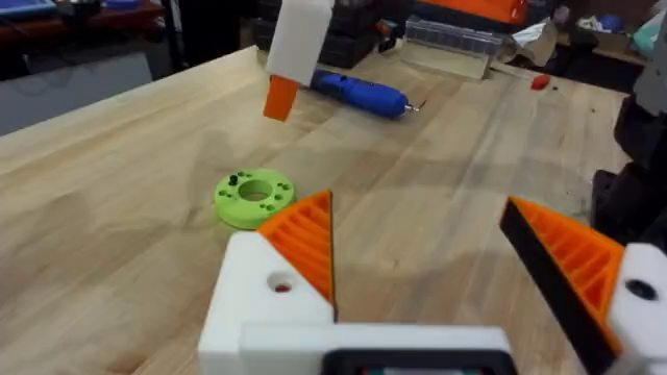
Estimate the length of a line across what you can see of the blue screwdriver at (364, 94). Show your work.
Physical span ≈ 4.5 cm
Endpoints: (360, 109), (369, 82)
Span in pixels = √((369 − 360)² + (109 − 82)²) = 28 px
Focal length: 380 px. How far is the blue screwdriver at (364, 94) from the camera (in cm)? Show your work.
Distance = focal length × physical span ÷ span in pixels = 380 × 4.5 ÷ 28 = 61.1 cm
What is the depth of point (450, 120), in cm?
64.1
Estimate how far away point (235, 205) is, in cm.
39.9
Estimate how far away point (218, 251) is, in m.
0.374
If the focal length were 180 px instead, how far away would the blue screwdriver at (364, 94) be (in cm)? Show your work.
Distance = focal length × physical span ÷ span in pixels = 180 × 4.5 ÷ 28 = 28.9 cm
